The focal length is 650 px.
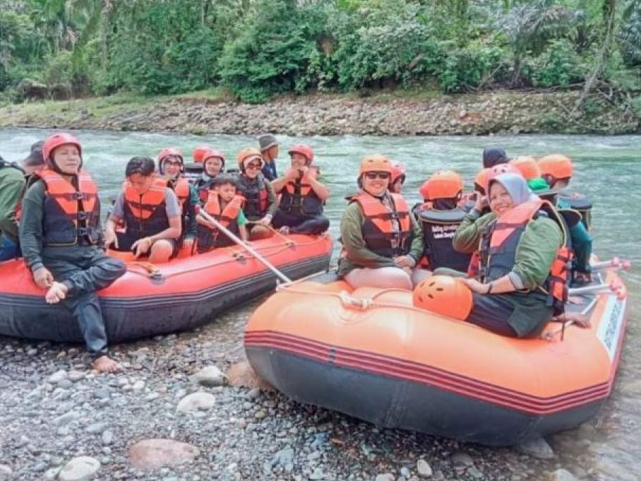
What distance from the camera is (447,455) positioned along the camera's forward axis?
2.99 meters

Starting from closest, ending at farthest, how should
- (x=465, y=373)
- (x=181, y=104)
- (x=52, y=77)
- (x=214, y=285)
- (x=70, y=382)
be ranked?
(x=465, y=373) < (x=70, y=382) < (x=214, y=285) < (x=181, y=104) < (x=52, y=77)

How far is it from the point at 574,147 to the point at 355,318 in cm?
1429

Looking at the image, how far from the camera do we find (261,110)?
905 inches

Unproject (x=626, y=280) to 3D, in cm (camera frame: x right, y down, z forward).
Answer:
(285, 37, 615)

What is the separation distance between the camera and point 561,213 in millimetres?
4272

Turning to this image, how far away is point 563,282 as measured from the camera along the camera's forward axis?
310 cm

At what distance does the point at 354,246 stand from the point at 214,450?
167 cm

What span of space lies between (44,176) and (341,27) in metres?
21.1

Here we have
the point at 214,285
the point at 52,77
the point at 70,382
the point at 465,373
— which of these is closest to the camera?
the point at 465,373

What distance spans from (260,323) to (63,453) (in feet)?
3.55

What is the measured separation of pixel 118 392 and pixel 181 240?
1.86 metres

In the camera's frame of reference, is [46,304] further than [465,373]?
Yes

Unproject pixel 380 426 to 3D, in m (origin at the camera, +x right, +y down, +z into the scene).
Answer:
(0.28, 0.87, 3.04)

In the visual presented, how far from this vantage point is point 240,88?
2507 centimetres

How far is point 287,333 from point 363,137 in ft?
54.8

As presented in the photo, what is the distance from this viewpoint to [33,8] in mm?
34066

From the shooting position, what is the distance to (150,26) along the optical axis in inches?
1083

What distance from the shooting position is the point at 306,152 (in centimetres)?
587

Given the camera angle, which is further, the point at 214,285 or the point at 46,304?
the point at 214,285

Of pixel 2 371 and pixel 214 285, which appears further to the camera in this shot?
pixel 214 285

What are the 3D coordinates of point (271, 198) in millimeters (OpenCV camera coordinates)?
(-471, -399, 6151)

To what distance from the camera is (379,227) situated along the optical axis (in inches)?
165
